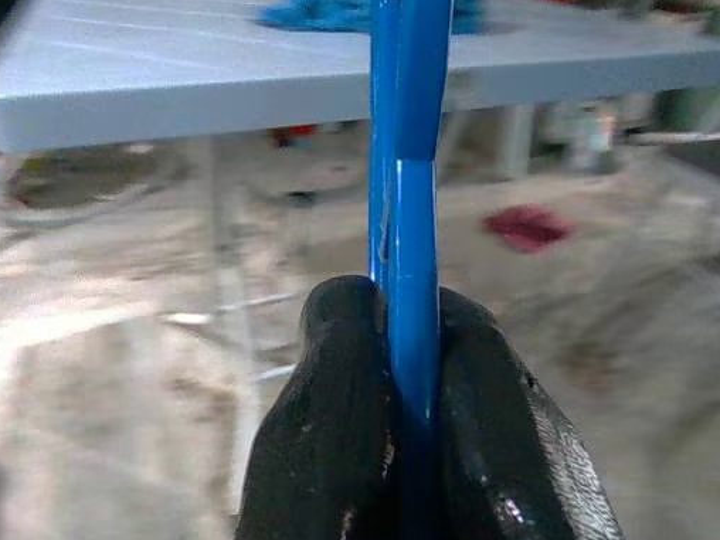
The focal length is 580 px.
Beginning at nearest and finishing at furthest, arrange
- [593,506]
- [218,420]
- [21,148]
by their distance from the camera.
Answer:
[593,506], [21,148], [218,420]

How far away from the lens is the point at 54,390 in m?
1.102

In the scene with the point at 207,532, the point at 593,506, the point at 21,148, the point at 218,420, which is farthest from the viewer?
the point at 218,420

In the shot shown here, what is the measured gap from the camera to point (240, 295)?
0.933m

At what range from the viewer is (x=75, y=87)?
42.3 centimetres

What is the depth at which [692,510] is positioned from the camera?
3.028 feet

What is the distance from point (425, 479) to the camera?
2.60 inches

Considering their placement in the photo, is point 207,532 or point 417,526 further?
point 207,532

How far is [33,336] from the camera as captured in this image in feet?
4.019

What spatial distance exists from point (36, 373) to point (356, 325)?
126.0cm

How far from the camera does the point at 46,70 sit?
1.526ft

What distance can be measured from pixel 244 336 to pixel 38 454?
16.56 inches

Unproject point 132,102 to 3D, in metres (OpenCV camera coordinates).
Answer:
(-0.173, -0.127, 0.435)

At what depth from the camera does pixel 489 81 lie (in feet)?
1.763

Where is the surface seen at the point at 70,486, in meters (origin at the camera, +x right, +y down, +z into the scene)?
(-0.476, 0.356, 0.937)

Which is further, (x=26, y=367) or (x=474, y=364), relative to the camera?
(x=26, y=367)

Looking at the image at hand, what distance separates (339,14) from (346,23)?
1.2 centimetres

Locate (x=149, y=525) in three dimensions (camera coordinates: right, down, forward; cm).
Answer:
(-32.8, 39.7, 88.9)

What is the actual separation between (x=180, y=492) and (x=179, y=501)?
16 mm

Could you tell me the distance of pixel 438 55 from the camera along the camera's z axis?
0.075m

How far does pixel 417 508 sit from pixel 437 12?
61 millimetres

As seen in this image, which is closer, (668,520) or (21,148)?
(21,148)
